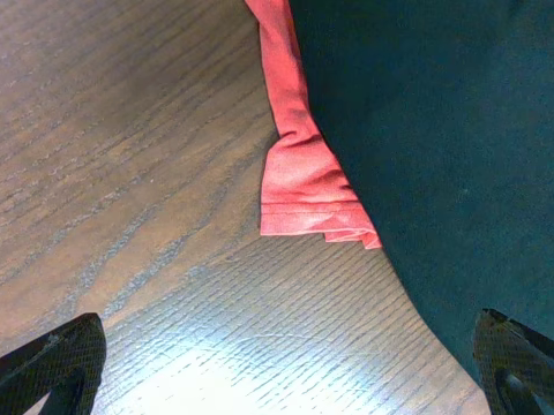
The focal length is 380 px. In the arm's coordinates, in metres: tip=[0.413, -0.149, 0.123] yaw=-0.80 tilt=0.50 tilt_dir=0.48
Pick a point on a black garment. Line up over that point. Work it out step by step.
Black garment: at (485, 97)
Where the gripper would land: (252, 274)
Error right in the image ≈ 0.148 m
Error up in the image ≈ 0.112 m
Image right, in the arm's axes = (cos(yaw), sin(yaw)) = (cos(-0.80), sin(-0.80)) = (0.697, -0.717)
Image up, in the arm's axes = (-sin(yaw), cos(yaw)) = (0.717, 0.697)
Move = error right × image right + error up × image up = 0.148 × (0.697, -0.717) + 0.112 × (0.717, 0.697) = (0.183, -0.028) m
New position = tip + move = (0.413, -0.149) + (0.183, -0.028) = (0.596, -0.177) m
Distance to move = √(0.183² + (-0.028)²) = 0.185 m
Lined up already (within 0.02 m)? 0.185 ≥ 0.02, so no
